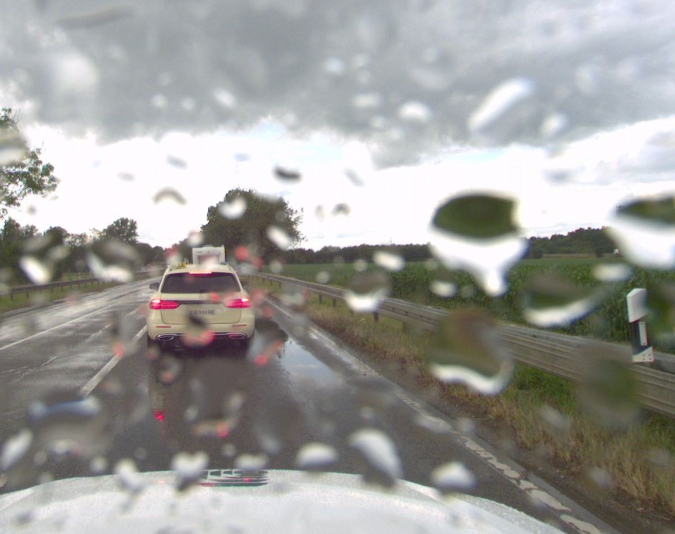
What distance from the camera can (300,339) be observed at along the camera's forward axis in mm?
10791

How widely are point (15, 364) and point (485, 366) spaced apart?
661 centimetres

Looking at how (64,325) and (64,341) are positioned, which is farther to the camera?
(64,325)

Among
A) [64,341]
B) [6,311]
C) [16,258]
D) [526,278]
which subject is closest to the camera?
[64,341]

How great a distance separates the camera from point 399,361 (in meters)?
8.30

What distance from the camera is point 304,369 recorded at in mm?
7831

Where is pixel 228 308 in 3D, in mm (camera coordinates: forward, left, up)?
(8703, 1765, -648)

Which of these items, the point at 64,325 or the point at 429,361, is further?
the point at 64,325

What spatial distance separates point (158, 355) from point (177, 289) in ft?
3.49

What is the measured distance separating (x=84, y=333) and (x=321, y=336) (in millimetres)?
5160

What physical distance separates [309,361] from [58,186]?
3014cm

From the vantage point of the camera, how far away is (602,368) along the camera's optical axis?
5092mm

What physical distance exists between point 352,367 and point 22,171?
2945cm

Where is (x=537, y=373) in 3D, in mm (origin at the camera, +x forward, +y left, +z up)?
(6879, -2092, -1150)

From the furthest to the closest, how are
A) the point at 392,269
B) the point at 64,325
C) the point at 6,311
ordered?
the point at 392,269 > the point at 6,311 > the point at 64,325

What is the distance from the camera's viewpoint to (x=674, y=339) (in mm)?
15953

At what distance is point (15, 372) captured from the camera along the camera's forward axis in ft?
23.5

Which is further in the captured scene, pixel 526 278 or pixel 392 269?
pixel 392 269

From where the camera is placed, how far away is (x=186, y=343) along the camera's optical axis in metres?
8.48

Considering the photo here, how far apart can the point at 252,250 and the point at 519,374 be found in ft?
213

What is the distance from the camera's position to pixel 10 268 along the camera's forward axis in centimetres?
5355

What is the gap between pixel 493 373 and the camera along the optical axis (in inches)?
278

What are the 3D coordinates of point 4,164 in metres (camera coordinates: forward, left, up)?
(25.87, 17.05, 5.21)
